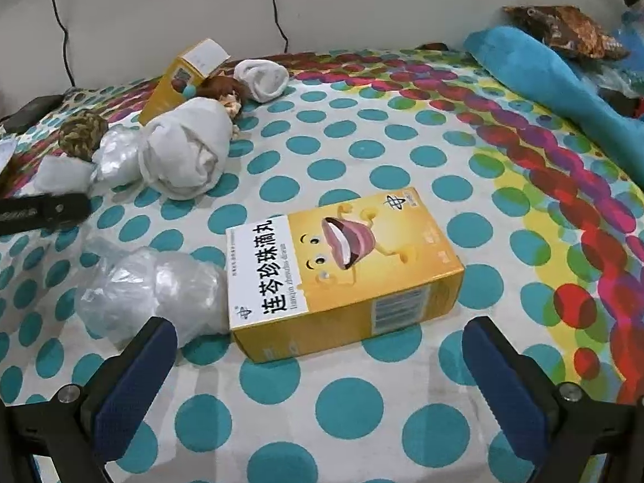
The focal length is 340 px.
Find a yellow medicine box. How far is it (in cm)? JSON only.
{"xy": [341, 273], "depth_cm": 11.8}
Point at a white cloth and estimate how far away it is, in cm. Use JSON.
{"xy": [267, 78], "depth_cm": 28.7}
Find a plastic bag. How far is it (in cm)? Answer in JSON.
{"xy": [134, 286], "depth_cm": 12.0}
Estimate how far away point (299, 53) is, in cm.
40.4
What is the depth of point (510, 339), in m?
0.118
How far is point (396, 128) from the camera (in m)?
0.241
